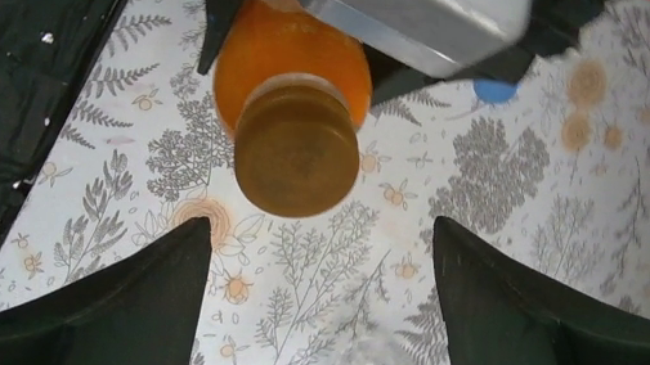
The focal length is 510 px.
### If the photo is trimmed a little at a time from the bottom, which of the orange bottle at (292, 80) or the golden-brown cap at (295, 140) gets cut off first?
The golden-brown cap

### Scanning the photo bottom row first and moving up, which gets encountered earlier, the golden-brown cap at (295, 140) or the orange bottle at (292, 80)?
The golden-brown cap

